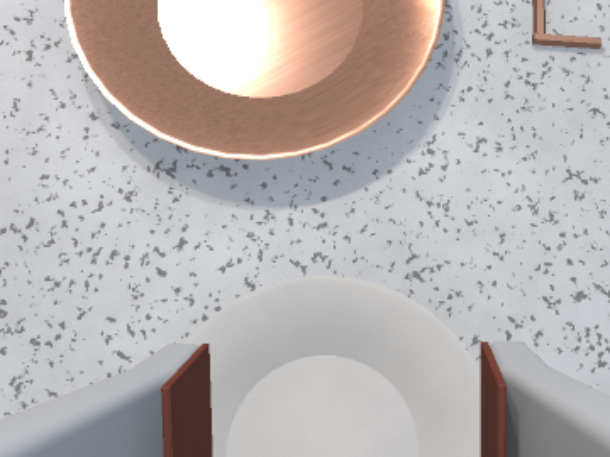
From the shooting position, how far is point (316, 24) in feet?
1.288

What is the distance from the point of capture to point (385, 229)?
0.371m

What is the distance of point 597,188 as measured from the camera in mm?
374

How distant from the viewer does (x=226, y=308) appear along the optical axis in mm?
344

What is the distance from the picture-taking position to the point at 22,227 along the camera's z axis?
374mm

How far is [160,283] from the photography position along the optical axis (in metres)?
0.366

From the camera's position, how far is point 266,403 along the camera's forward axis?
1.143 ft

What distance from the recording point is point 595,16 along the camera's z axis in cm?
39.6
